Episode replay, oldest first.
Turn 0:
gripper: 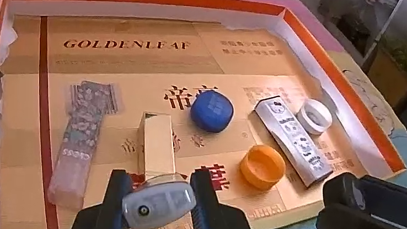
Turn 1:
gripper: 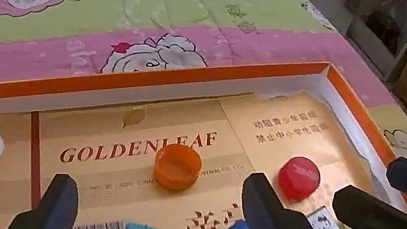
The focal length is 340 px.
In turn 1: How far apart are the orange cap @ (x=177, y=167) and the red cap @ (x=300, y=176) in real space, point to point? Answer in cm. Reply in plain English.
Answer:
Just about 8.6 centimeters.
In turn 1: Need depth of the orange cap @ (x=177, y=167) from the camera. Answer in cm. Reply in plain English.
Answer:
Around 21.4 centimeters.
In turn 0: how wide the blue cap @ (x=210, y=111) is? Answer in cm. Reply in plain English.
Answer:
About 3.0 centimeters.
